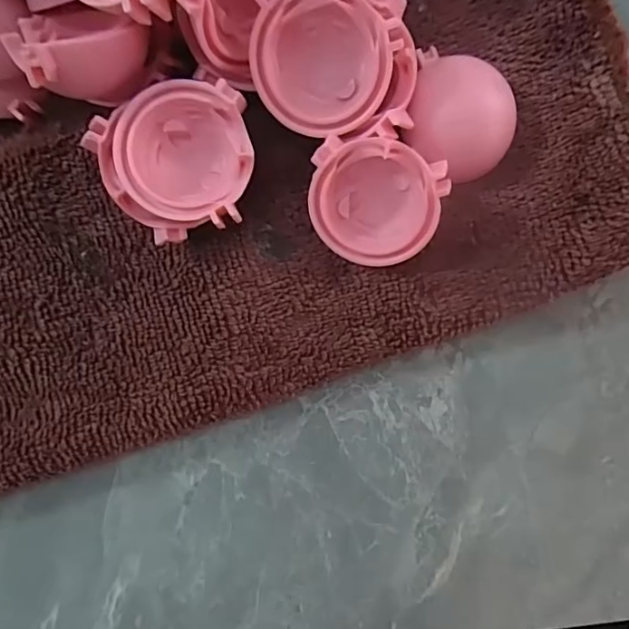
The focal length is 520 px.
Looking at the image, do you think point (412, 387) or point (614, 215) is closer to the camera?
point (614, 215)

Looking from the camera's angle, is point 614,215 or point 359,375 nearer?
point 614,215

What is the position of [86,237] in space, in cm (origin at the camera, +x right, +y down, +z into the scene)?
(-5.8, -2.0, 13.6)

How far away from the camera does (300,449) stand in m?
0.141

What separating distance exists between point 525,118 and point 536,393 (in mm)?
71

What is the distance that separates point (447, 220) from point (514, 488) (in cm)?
7.4

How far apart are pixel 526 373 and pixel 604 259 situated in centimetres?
3.5

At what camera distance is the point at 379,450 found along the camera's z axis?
13.9 cm

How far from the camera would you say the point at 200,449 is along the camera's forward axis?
14.2 centimetres

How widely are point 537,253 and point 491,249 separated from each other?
11 millimetres

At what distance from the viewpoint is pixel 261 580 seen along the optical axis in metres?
0.141

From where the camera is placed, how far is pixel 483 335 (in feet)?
0.451

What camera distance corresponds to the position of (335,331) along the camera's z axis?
0.430 ft

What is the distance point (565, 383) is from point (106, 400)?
11.9cm

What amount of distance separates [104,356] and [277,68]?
3.19 inches

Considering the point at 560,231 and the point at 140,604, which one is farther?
the point at 140,604

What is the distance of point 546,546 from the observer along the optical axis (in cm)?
13.7

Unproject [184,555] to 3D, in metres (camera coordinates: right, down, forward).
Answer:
(-0.036, 0.066, 0.142)

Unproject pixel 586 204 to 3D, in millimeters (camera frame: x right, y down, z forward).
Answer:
(64, -26, 121)

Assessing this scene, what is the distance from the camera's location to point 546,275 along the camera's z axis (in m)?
0.123

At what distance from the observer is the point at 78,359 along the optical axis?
135 mm
